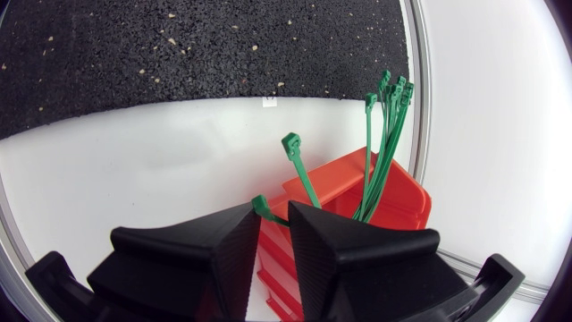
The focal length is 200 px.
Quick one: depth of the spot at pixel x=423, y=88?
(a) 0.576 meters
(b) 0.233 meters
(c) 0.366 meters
c
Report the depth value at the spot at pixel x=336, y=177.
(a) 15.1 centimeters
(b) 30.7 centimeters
a
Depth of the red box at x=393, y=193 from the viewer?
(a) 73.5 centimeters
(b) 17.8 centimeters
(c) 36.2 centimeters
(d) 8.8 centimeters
b
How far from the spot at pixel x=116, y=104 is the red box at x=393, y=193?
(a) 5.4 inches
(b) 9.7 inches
b
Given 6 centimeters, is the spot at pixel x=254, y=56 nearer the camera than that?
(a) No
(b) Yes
a
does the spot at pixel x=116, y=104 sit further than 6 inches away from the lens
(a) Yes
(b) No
b
